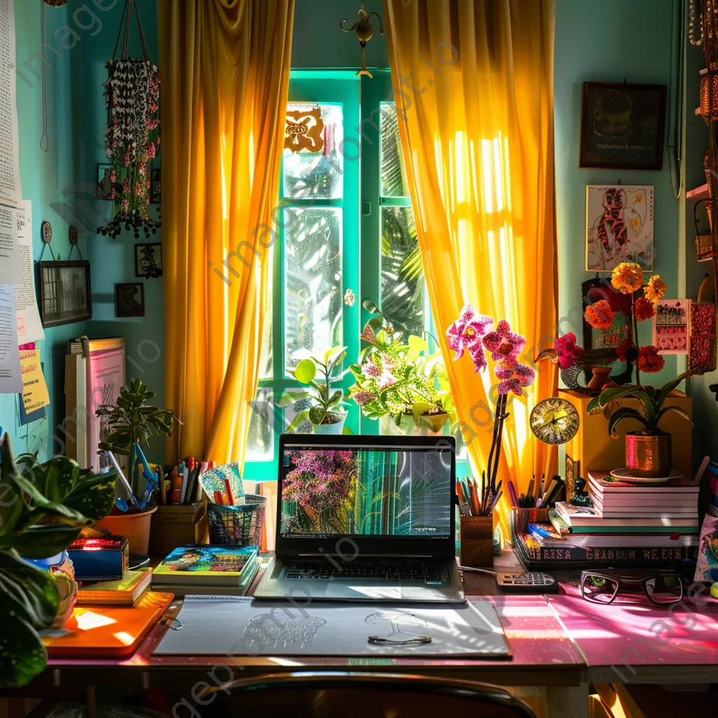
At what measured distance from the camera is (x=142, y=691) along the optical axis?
190 cm

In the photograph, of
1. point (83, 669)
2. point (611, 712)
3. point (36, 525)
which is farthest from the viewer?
point (611, 712)

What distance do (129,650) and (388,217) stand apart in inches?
57.6

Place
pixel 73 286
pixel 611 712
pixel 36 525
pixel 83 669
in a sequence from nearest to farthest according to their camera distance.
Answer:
pixel 36 525, pixel 83 669, pixel 611 712, pixel 73 286

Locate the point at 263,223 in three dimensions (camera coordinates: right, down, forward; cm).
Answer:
(-27, -39, 220)

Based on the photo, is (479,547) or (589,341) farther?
(589,341)

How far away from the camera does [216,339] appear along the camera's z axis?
2248 mm

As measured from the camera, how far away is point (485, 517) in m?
1.91

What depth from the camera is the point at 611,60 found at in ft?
7.39

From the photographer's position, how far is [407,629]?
1521 mm

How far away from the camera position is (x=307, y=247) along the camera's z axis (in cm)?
238

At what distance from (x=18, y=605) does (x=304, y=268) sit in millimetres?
1584

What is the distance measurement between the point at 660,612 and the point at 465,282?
1.02 meters

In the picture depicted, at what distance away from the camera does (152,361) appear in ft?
7.73

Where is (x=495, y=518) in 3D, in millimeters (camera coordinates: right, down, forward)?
(389, 454, 2205)

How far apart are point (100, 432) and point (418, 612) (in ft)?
3.35

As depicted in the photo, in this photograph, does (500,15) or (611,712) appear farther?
(500,15)

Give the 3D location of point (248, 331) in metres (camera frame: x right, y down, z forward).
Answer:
(-0.32, -0.08, 2.22)

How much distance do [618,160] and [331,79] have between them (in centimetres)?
88

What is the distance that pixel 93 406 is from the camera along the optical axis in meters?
2.06

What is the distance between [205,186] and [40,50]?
0.54m

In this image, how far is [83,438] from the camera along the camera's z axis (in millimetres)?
2004

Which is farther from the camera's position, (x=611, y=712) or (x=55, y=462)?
(x=611, y=712)
